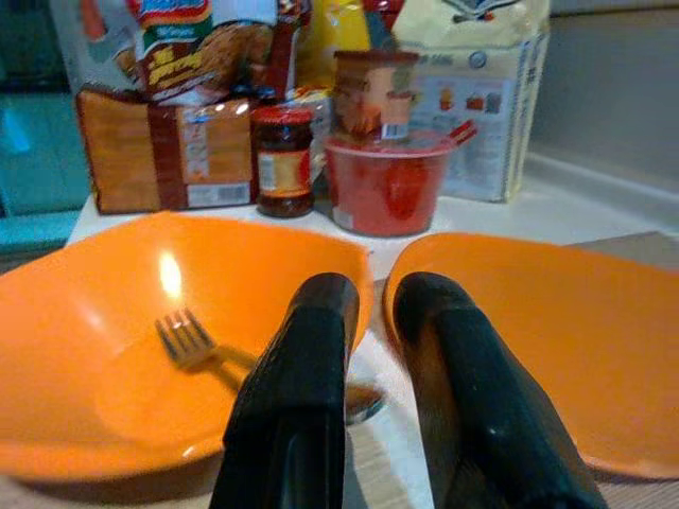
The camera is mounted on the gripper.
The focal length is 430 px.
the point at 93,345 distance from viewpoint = 23.1 cm
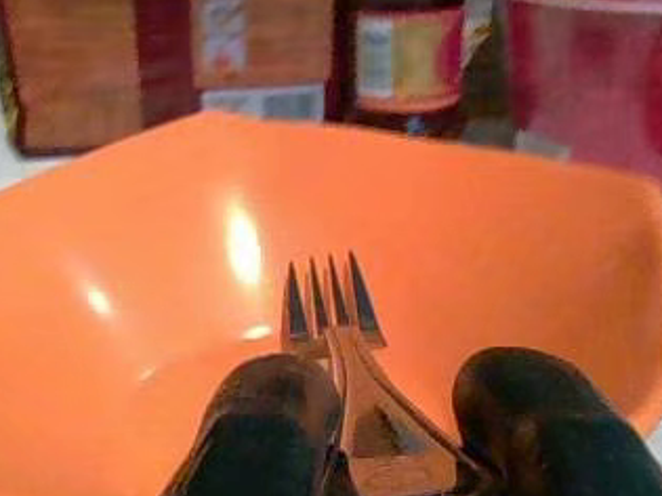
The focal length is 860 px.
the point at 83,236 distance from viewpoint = 24.5 cm
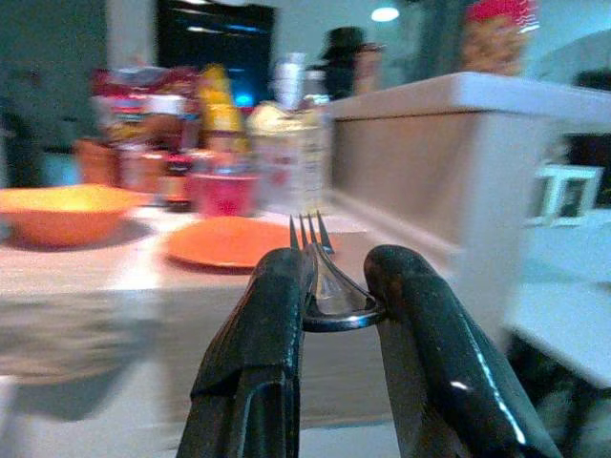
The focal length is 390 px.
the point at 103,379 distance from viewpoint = 40.8 cm
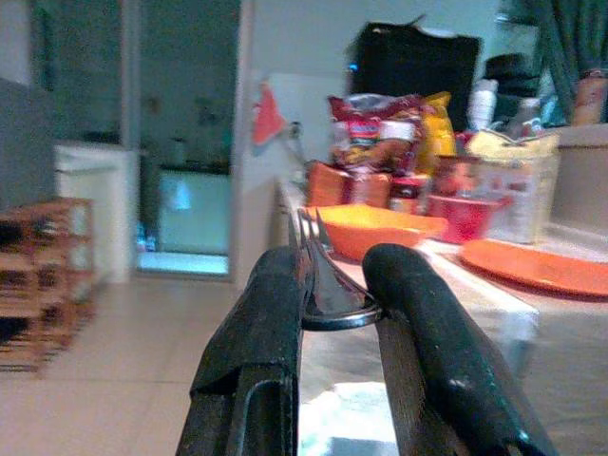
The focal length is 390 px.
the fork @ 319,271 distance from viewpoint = 11.5 cm
